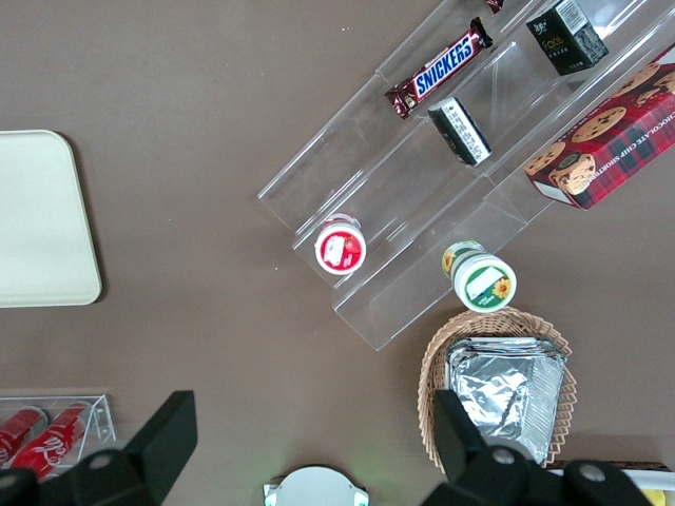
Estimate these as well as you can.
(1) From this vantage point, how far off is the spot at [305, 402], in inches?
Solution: Depth: 26.3 in.
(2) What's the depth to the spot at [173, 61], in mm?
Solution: 529 mm.
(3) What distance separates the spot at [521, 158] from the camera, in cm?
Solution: Close to 50.8 cm.
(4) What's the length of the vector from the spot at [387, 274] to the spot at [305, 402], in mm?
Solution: 276 mm
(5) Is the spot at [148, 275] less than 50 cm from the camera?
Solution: no
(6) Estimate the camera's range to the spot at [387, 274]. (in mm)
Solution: Maybe 535 mm.
